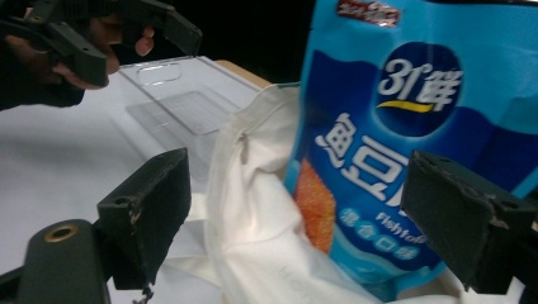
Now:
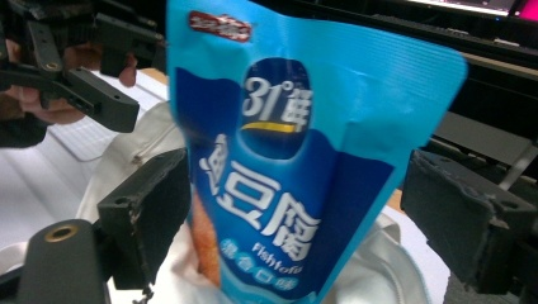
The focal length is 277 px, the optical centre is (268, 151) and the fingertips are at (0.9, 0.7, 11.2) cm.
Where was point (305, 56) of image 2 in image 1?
[452, 40]
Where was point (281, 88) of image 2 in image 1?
[420, 70]
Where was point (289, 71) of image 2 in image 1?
[430, 55]
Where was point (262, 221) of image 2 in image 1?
[386, 193]
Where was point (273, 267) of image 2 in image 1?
[398, 235]
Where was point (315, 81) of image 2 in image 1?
[466, 63]
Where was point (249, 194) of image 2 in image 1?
[376, 167]
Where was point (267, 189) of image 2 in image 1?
[394, 164]
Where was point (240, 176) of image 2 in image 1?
[370, 150]
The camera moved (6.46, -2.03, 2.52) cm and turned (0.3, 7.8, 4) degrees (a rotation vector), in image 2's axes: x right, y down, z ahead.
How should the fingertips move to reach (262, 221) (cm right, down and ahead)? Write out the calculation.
Match in image 1: (386, 193)
Lens distortion: small
Without the rotation = (386, 193) rotated by (-0.3, -7.8, -4) degrees = (346, 186)
Shift in x = 346 - 262 = 84 px
Pixels from centre = 346 - 268 = 78 px
Depth = (focal length * move right - pixels from centre * move ahead) / shift = (277 * 6.46 - 78 * 2.52) / 84 = (1789.42 - 196.56) / 84 = 1592.86 / 84 = 19.0 cm
Right of the camera = (x - centre x) * depth / focal length = (262 - 268) * 19.0 / 277 = -0.4 cm
Down from the camera = (y - centre y) * depth / focal length = (221 - 151) * 19.0 / 277 = 4.8 cm
From the fingertips = (right, down, depth) - fingertips = (-0.4, 4.8, 19.0) - (0.9, 0.7, 11.2) = (-1.3, 4.1, 7.8) cm
Is that point where the fingertips would close? no
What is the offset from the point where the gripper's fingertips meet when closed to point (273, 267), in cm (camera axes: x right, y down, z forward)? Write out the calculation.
Match in image 1: (398, 235)
Lens distortion: small
Without the rotation = (398, 235) rotated by (-0.3, -7.8, -4) degrees = (360, 225)
Shift in x = 360 - 273 = 87 px
Pixels from centre = 360 - 268 = 92 px
Depth = (focal length * move right - pixels from centre * move ahead) / shift = (277 * 6.46 - 92 * 2.52) / 87 = (1789.42 - 231.84) / 87 = 1557.58 / 87 = 17.9 cm
Right of the camera = (x - centre x) * depth / focal length = (273 - 268) * 17.9 / 277 = 0.3 cm
Down from the camera = (y - centre y) * depth / focal length = (267 - 151) * 17.9 / 277 = 7.5 cm
From the fingertips = (right, down, depth) - fingertips = (0.3, 7.5, 17.9) - (0.9, 0.7, 11.2) = (-0.6, 6.8, 6.7) cm
Is that point where the fingertips would close? no
